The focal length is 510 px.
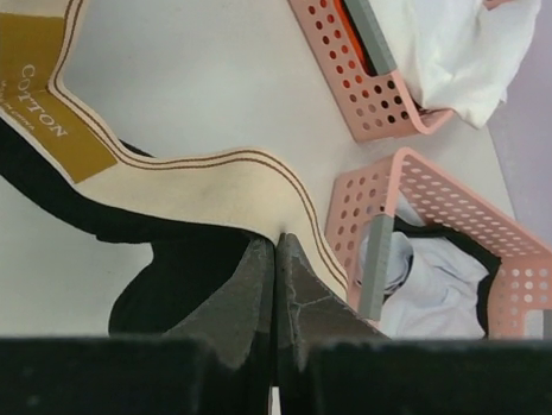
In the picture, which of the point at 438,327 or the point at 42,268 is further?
the point at 438,327

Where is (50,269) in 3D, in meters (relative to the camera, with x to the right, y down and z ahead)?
(-0.136, 0.037, 0.312)

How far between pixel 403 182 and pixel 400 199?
2.5 cm

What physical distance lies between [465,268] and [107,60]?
0.411 metres

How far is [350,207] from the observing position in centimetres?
44.2

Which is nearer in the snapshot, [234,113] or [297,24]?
[234,113]

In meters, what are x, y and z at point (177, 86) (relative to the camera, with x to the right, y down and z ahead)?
(-0.074, -0.091, 0.382)

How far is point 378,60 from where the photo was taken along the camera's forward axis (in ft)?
1.377

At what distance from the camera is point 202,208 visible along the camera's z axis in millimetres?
145

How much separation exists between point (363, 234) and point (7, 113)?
1.032 ft

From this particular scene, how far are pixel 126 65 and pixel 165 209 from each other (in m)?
0.247

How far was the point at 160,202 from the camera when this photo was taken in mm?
146

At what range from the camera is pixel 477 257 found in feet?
1.851

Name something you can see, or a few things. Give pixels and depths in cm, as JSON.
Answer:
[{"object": "gold label", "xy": [43, 94], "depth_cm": 15.6}]

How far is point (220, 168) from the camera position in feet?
0.498

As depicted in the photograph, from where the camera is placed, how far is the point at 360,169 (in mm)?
452

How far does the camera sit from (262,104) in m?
0.432

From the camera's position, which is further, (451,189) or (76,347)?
(451,189)
